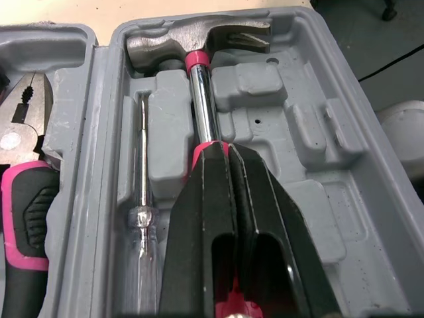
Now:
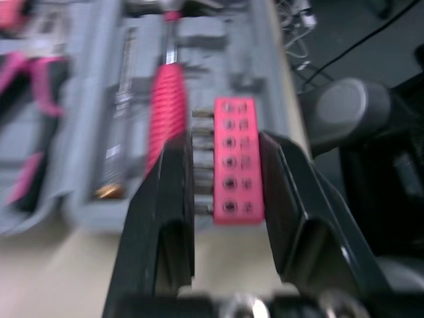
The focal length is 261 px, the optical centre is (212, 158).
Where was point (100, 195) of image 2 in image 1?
out of view
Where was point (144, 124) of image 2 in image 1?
hidden
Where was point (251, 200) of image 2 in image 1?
out of view
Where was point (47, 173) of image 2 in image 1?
out of view
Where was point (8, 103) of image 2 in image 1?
out of view
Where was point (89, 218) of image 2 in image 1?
out of view
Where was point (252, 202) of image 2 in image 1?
out of view
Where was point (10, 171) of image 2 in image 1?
out of view
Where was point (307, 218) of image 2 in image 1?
on the gripper
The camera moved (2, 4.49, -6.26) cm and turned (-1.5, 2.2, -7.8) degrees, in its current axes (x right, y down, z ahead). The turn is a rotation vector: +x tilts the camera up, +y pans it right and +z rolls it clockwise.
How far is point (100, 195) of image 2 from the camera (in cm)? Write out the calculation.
In image 1: out of view, so can't triangulate
Depth by eye ≈ 14.4 cm
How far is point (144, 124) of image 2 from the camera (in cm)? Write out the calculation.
In image 1: hidden, so can't triangulate
Depth by eye ≈ 16.7 cm
